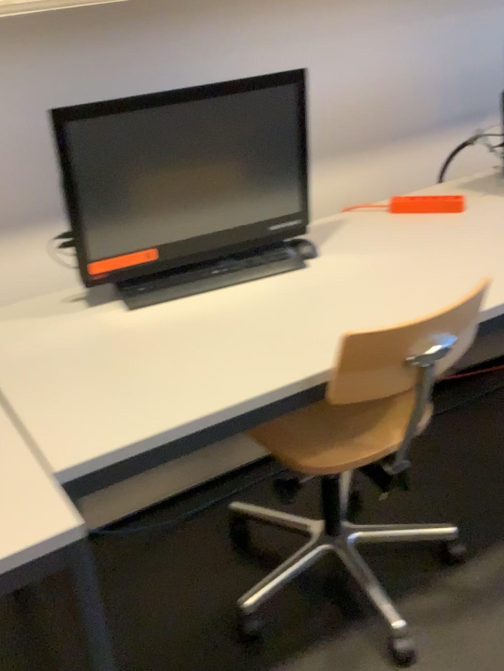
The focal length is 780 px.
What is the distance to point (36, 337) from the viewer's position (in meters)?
1.61

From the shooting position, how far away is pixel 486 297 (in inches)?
61.8

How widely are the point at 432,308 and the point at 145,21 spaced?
101 cm

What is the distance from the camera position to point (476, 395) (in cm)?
262

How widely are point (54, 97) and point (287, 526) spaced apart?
124 centimetres

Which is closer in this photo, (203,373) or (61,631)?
(203,373)

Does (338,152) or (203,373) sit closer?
(203,373)

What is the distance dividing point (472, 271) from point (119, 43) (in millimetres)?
1018

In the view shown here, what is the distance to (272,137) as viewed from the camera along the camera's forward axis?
5.85ft

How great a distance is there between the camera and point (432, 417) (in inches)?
99.4

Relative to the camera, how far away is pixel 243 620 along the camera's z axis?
1840 mm

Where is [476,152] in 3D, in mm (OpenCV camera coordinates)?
(727, -596, 2543)

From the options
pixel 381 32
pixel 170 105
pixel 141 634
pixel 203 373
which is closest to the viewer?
pixel 203 373

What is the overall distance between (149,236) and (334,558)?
3.05 ft

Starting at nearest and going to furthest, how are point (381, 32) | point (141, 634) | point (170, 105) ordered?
point (170, 105) → point (141, 634) → point (381, 32)

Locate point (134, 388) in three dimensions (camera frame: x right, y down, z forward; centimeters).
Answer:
(-21, 9, 139)

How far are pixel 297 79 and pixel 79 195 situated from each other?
1.85 ft

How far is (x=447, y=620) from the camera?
5.90 feet

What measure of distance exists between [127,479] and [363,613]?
78cm

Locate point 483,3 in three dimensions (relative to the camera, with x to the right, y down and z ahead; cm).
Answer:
(73, -105, 246)

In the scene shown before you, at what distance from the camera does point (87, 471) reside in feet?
4.02

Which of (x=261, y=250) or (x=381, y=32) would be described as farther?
(x=381, y=32)

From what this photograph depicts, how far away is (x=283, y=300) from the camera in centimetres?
170
